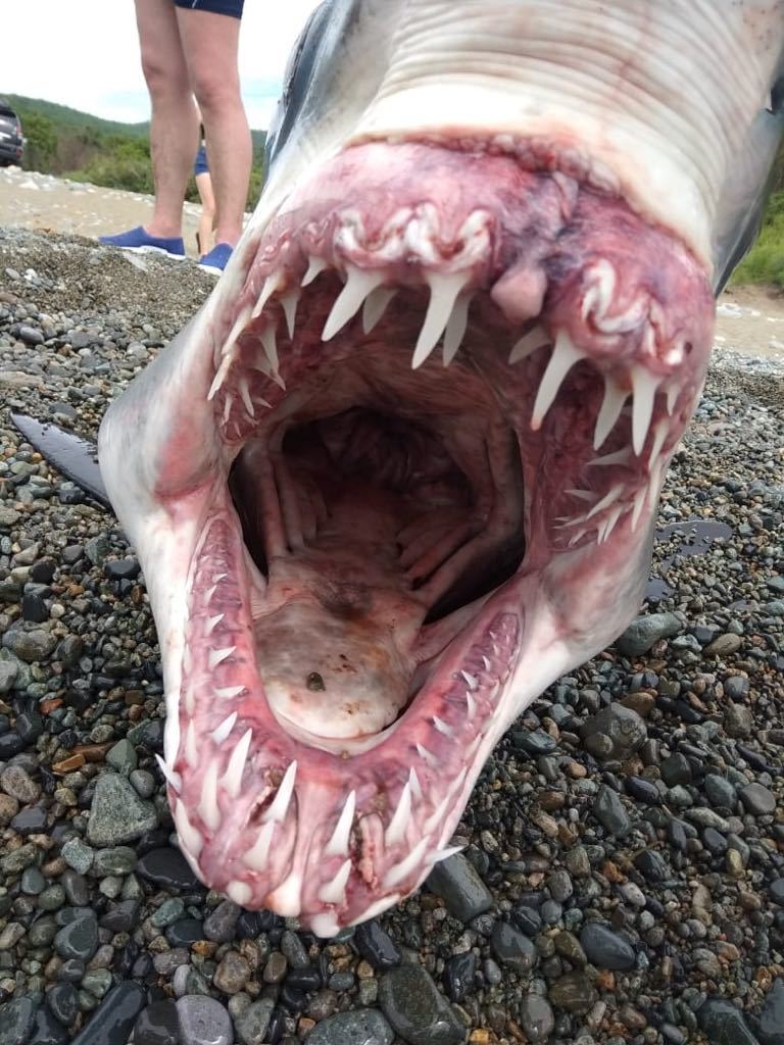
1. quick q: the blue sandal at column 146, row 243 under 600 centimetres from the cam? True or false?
true
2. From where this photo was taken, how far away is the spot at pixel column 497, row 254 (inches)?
Roughly 38.8 inches.
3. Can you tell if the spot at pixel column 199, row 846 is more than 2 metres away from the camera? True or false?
false
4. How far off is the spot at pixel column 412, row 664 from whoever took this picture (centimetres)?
The camera is 120.8 centimetres from the spot at pixel column 412, row 664.
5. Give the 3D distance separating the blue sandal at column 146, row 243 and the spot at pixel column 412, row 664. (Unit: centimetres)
Best guess: 244.9 centimetres.
